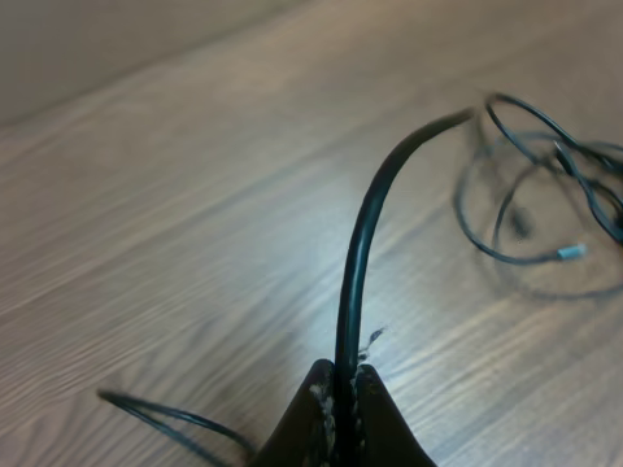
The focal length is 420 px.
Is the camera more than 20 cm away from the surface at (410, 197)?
Yep.
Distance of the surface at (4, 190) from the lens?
39.8 cm.
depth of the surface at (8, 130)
41.4 cm.
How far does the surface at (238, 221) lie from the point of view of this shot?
39.4 cm.
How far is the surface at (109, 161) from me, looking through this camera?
40.8 cm.
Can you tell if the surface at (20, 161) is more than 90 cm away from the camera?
Nope.
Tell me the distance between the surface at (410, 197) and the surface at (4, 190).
36.8 cm.
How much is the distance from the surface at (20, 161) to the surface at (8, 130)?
3.5 cm.
